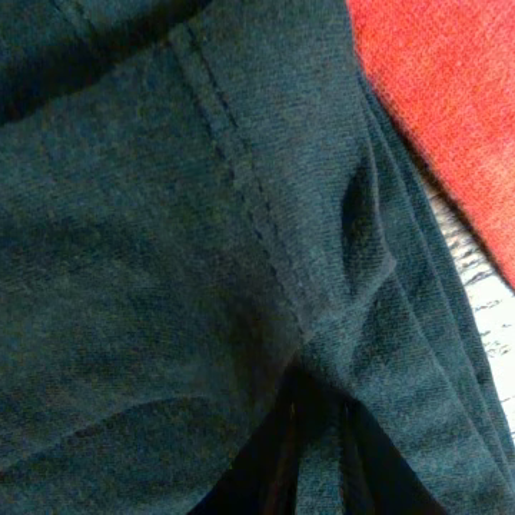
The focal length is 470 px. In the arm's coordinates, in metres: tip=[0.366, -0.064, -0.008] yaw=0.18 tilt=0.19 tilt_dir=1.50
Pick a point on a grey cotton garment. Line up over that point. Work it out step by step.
Grey cotton garment: at (166, 309)
Going straight down, the gripper lands at: (315, 426)
Error right in the image ≈ -0.028 m
Error up in the image ≈ 0.025 m
Image right, in the arm's axes = (cos(yaw), sin(yaw)) = (cos(0.18), sin(0.18)) = (0.984, 0.179)
Image up, in the arm's axes = (-sin(yaw), cos(yaw)) = (-0.179, 0.984)
Move = error right · image right + error up · image up = -0.028 · (0.984, 0.179) + 0.025 · (-0.179, 0.984) = (-0.032, 0.020) m
Target = tip + move = (0.366, -0.064) + (-0.032, 0.020) = (0.334, -0.044) m
Length of the move = √((-0.032)² + 0.020²) = 0.038 m
Lined up before moving (within 0.02 m)? 0.038 ≥ 0.02, so no
